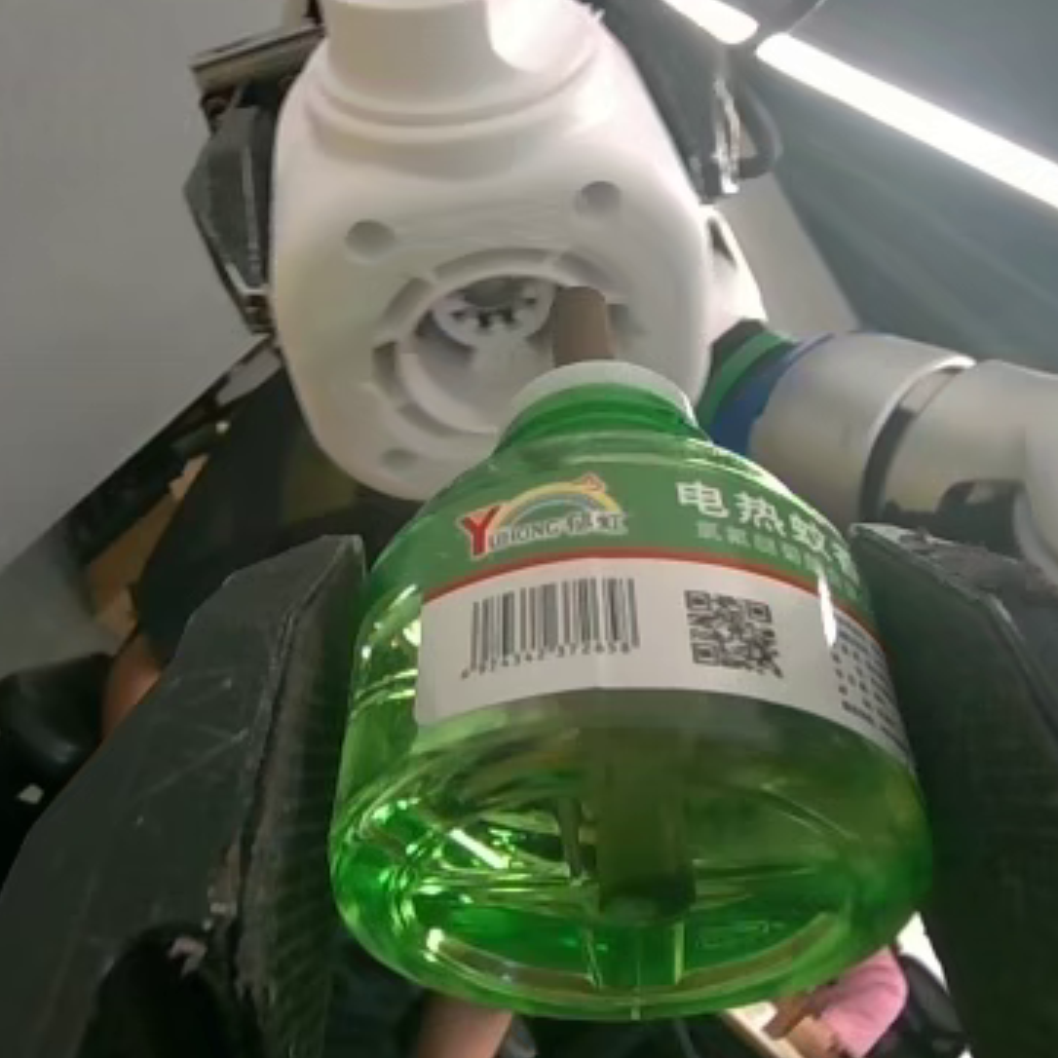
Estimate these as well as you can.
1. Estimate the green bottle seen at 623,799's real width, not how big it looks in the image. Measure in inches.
Approx. 1.5 in
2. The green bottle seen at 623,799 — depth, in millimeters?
Approx. 77 mm
